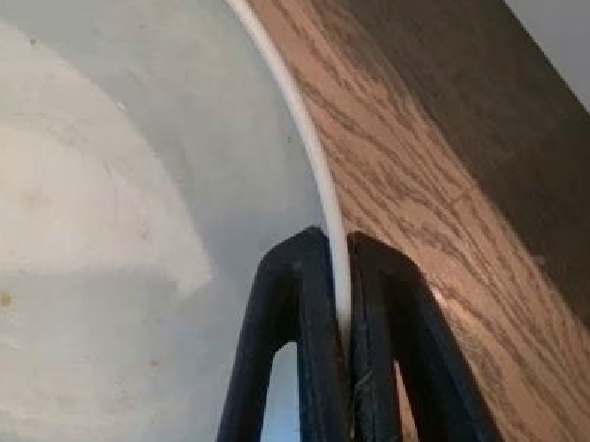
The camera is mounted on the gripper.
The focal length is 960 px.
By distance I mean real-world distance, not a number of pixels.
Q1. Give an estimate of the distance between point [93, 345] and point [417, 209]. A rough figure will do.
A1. 51 cm.

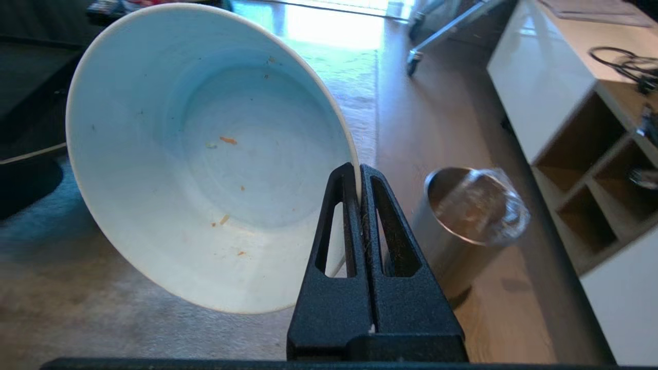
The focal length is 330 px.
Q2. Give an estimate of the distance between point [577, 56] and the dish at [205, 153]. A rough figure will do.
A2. 106 cm.

